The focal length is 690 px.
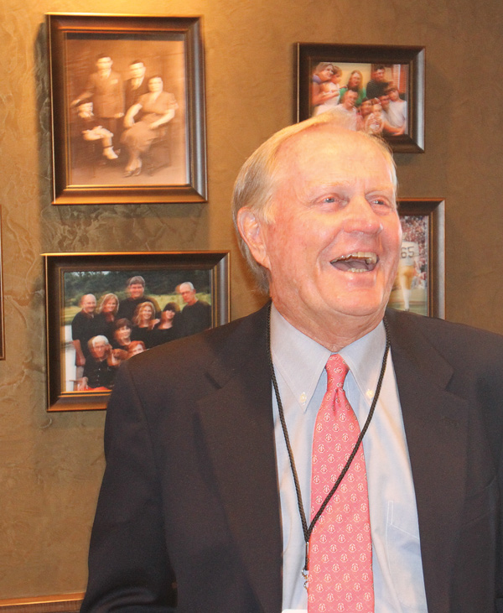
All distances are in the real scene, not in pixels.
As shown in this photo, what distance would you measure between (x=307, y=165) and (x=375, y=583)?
0.89 m

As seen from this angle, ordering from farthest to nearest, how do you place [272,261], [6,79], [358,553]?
[6,79] > [272,261] > [358,553]

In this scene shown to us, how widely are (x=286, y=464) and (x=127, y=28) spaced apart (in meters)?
1.51

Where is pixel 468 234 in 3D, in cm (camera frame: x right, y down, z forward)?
(77, -25, 243)

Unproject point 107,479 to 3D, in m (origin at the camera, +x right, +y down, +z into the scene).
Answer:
(-0.32, 0.38, 1.51)

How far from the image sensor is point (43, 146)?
2.21 metres

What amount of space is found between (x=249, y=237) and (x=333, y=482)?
623mm

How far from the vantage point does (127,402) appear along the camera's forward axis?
1538 millimetres

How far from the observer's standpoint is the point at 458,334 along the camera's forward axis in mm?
1642

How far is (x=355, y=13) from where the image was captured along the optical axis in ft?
7.64

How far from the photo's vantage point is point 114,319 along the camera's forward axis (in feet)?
7.44

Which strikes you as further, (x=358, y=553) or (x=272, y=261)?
(x=272, y=261)

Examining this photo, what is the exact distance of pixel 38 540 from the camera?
225cm

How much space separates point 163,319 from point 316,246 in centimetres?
94

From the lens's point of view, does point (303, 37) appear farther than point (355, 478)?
Yes

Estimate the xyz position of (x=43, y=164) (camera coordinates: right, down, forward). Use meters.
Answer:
(-0.67, -0.46, 2.21)

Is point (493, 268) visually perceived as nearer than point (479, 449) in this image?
No

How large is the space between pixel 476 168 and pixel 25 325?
163 cm

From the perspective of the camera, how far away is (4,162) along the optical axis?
86.5 inches

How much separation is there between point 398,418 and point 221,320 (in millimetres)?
928

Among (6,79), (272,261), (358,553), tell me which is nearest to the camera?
(358,553)

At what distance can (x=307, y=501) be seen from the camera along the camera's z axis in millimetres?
1418

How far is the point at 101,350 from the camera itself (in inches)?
89.0
